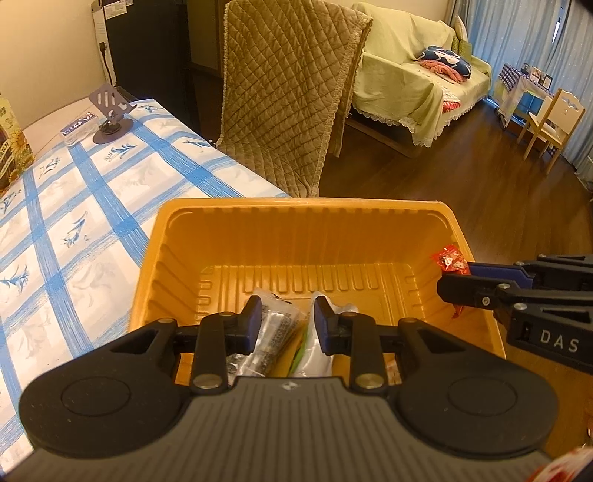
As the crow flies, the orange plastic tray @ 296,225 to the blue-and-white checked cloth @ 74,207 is 32 centimetres.
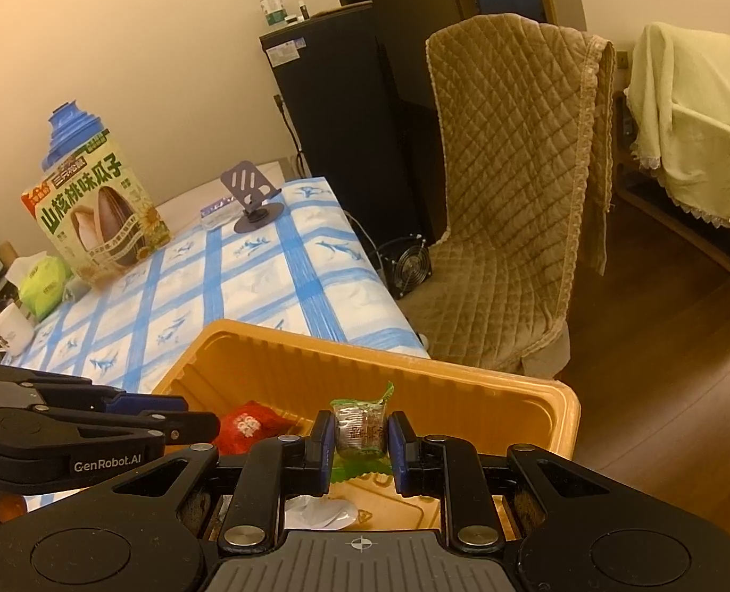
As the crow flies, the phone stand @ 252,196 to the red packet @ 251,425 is 40 centimetres.
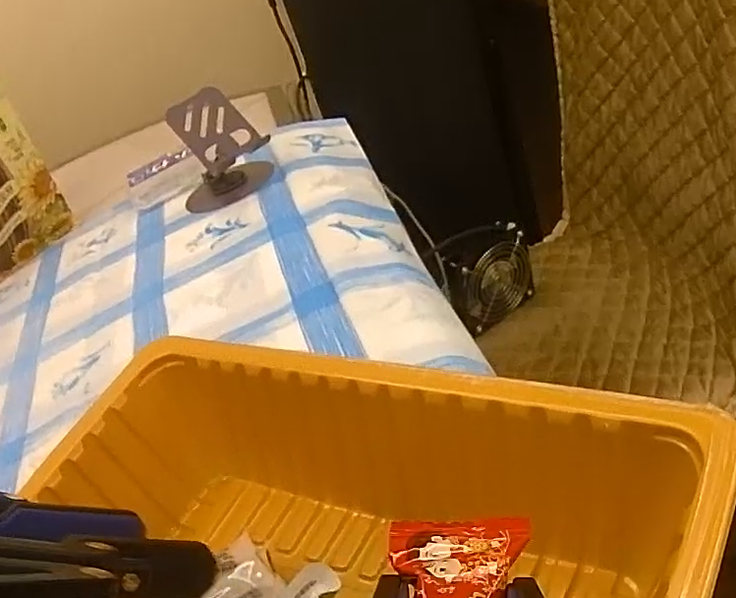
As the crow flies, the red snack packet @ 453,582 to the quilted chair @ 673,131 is 71 centimetres.
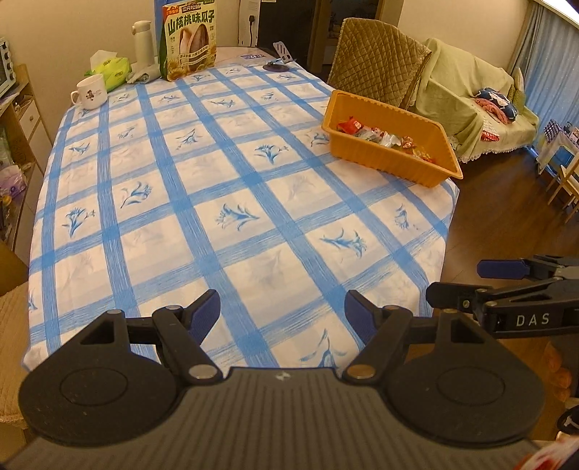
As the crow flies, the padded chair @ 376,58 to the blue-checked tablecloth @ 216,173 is 94 centimetres.
